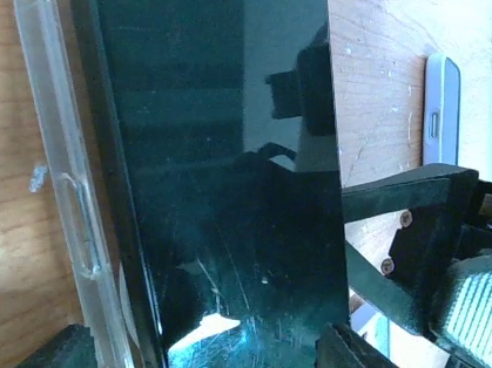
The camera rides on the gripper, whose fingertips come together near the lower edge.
The planar move that aligns the end effector with the dark phone at [201, 26] is 1 millimeter left and 62 millimeters up.
